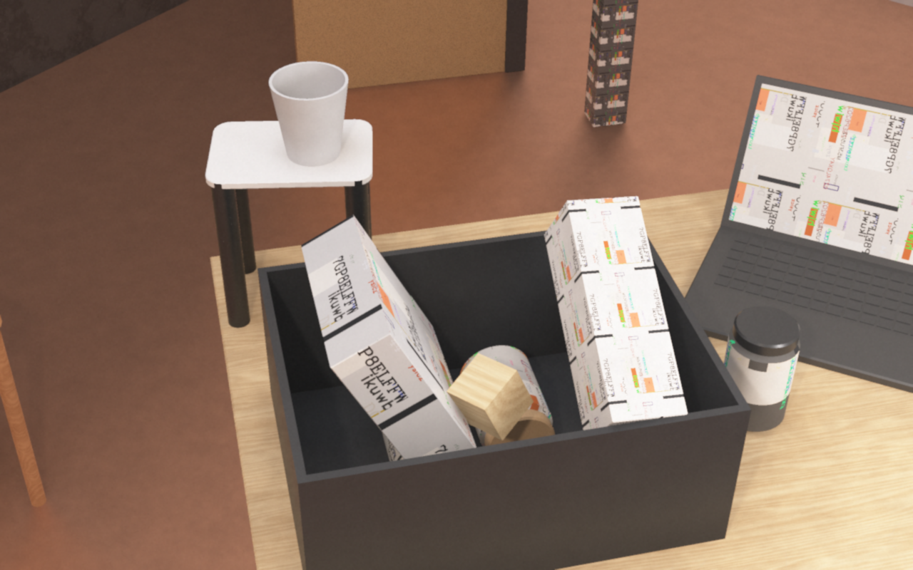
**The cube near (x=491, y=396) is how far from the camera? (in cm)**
Somewhere near 117 cm.

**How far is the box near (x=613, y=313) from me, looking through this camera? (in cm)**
The depth is 115 cm.

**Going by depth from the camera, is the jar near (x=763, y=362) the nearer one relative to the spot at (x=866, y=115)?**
Yes

